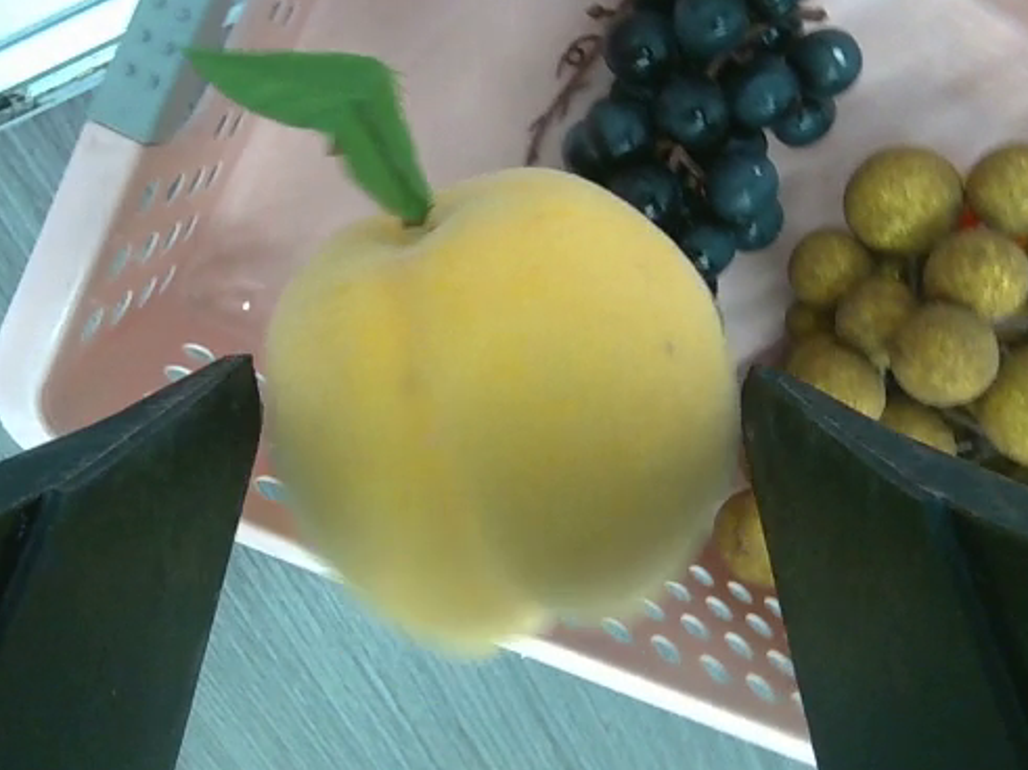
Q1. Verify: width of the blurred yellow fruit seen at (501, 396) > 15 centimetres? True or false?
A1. false

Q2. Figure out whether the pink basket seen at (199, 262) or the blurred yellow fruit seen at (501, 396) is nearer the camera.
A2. the blurred yellow fruit

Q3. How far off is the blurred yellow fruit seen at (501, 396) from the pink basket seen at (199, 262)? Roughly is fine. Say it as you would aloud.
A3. fourteen centimetres

